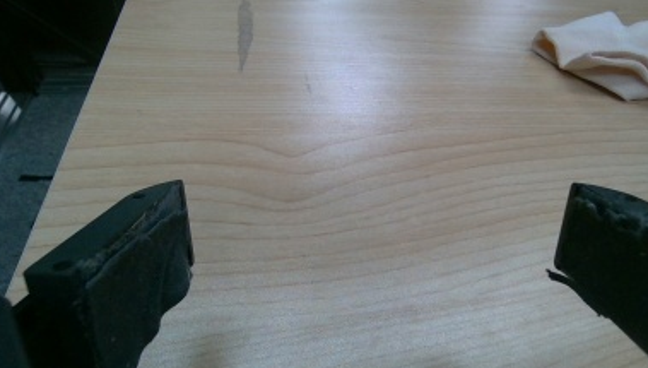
Straight-line distance, the spot at (x=618, y=250) to the spot at (x=300, y=11)?
Options: 56 cm | 36 cm | 24 cm | 15 cm
24 cm
At what distance from the camera does the spot at (x=618, y=250) appear?
Options: 13 cm | 4 cm | 7 cm
7 cm
I'd like to know how much farther the spot at (x=298, y=125) is than the spot at (x=643, y=327) from where the camera is.
Options: 45 cm | 22 cm | 11 cm | 5 cm
11 cm
what is distance of the spot at (x=300, y=11) to the camera
Options: 12 cm | 25 cm
25 cm
Tell me how far into the scene the spot at (x=477, y=14) sits, measured from the camera.
Options: 28 cm | 16 cm | 90 cm | 50 cm
28 cm
